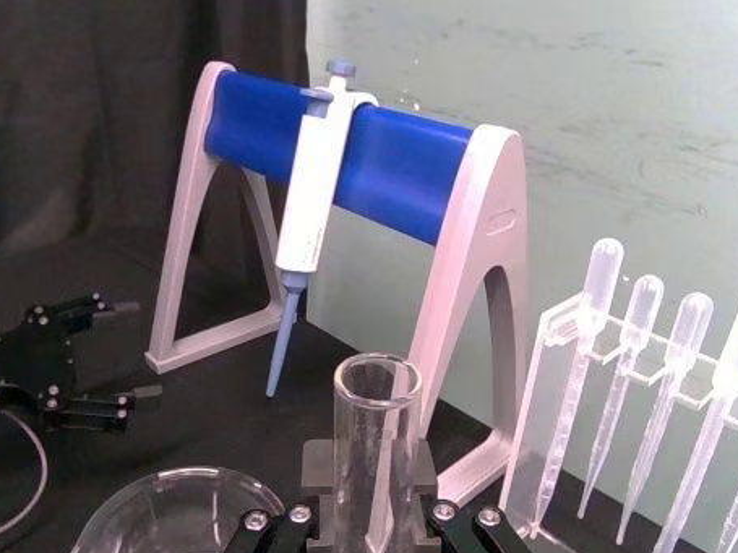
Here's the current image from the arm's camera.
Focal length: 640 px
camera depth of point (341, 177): 0.42 meters
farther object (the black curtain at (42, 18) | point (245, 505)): the black curtain at (42, 18)
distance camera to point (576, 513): 0.48 meters
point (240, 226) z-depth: 1.01 meters
